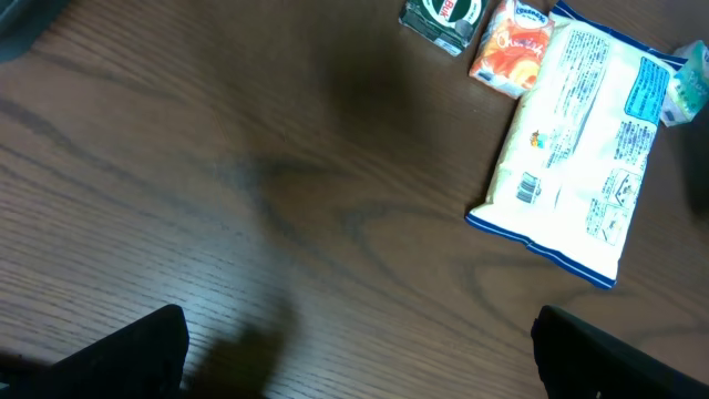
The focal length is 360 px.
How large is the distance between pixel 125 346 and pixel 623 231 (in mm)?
351

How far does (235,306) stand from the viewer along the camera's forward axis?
0.26m

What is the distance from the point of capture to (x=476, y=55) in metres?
0.31

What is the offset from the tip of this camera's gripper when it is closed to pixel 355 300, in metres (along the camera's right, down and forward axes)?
(0.000, 0.046, 0.190)

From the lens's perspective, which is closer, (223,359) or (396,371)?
(223,359)

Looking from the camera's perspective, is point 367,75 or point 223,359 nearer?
point 223,359

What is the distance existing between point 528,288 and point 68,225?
36.7cm

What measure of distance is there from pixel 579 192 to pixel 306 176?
224 millimetres

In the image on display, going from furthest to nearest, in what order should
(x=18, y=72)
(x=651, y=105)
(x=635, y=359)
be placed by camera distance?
(x=651, y=105) → (x=18, y=72) → (x=635, y=359)

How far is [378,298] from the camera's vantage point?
0.29 m

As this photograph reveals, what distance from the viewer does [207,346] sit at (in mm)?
256

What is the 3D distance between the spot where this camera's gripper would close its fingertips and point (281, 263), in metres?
0.19

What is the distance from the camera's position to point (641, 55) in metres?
0.31

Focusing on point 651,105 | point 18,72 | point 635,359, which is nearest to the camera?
point 635,359

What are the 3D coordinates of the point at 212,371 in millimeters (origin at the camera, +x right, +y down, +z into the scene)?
(-104, 123, 256)

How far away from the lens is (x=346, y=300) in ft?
0.93

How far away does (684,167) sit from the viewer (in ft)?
1.26

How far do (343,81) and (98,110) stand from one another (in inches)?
7.05

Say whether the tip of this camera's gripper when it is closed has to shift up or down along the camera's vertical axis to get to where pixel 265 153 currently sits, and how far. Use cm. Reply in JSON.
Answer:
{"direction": "up", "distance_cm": 6.9}

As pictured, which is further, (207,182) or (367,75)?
(367,75)

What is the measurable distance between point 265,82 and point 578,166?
0.865 ft

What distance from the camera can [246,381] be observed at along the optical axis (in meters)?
0.26

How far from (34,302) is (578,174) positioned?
40.9cm

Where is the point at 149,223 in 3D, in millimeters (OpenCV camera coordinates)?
(-146, 16, 251)

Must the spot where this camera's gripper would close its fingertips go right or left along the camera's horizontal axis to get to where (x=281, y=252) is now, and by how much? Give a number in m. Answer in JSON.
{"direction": "left", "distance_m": 0.056}

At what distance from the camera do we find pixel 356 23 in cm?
30.0

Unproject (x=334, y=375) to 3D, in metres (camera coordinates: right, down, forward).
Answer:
(-0.017, 0.135, 0.277)
